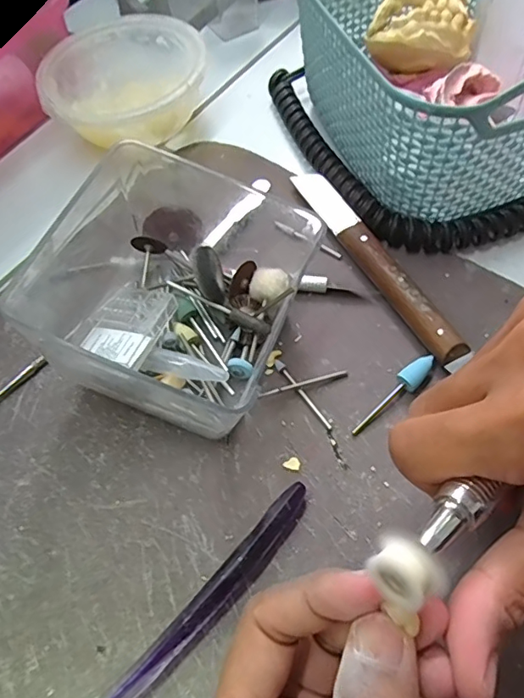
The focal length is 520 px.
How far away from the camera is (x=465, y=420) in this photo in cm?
14.9

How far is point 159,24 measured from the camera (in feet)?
1.098

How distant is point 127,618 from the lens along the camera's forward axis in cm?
19.9

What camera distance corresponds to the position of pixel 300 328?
25.9cm

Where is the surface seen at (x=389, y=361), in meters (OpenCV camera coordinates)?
(0.060, 0.006, 0.247)

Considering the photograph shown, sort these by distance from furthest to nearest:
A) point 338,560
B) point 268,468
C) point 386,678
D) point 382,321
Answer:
point 382,321
point 268,468
point 338,560
point 386,678

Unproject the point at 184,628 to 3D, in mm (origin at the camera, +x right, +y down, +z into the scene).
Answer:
(-28, 100, 187)

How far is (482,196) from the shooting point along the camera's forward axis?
266mm

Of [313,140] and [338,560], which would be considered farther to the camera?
[313,140]

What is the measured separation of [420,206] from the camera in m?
0.267

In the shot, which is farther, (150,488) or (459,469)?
(150,488)

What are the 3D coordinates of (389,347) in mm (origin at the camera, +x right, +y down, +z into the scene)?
(61, -1, 251)

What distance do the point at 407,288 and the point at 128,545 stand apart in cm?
17.0

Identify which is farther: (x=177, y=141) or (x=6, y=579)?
(x=177, y=141)

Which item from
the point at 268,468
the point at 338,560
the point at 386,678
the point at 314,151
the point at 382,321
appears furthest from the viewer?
the point at 314,151

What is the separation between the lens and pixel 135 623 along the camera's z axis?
198mm

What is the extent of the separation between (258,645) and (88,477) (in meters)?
0.111

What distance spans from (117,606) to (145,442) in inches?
2.61

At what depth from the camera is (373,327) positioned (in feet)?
0.844

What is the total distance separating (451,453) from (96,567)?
0.147 metres

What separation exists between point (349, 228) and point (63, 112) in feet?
0.585

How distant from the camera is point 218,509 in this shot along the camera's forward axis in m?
0.218

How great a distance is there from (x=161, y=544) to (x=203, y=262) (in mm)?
121
